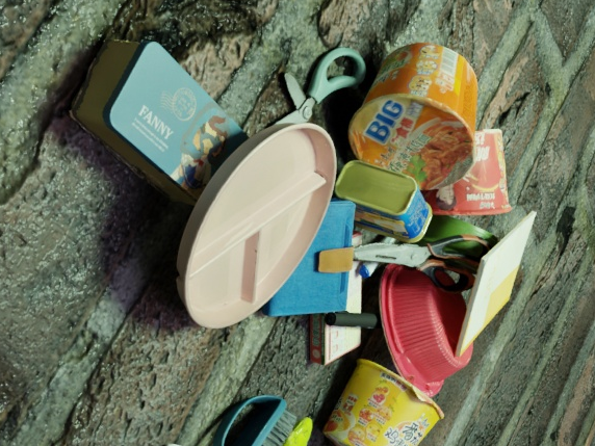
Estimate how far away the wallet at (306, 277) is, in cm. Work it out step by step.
Opposite edges: (349, 201), (276, 317)
Real size across the line of sight: about 15.6 cm
Apparent size = sqrt((349 - 276)^2 + (317 - 201)^2) = 137 px
Focal length: about 950 px
Depth = focal length * real size / apparent size = 950 * 15.6 / 137 = 108.2 cm
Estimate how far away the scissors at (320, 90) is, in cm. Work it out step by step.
Opposite edges: (274, 124), (363, 58)
Real size across the line of sight: about 12.6 cm
Apparent size = sqrt((363 - 274)^2 + (124 - 58)^2) = 111 px
Depth = focal length * real size / apparent size = 950 * 12.6 / 111 = 107.8 cm
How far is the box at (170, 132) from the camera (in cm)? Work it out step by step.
Opposite edges: (94, 60), (221, 165)
Real size across the line of sight: about 14.7 cm
Apparent size = sqrt((221 - 94)^2 + (165 - 60)^2) = 165 px
Depth = focal length * real size / apparent size = 950 * 14.7 / 165 = 84.6 cm
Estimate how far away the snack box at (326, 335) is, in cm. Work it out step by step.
Opposite edges: (354, 266), (312, 363)
Real size across the line of sight: about 13.1 cm
Apparent size = sqrt((354 - 312)^2 + (363 - 266)^2) = 106 px
Depth = focal length * real size / apparent size = 950 * 13.1 / 106 = 117.4 cm
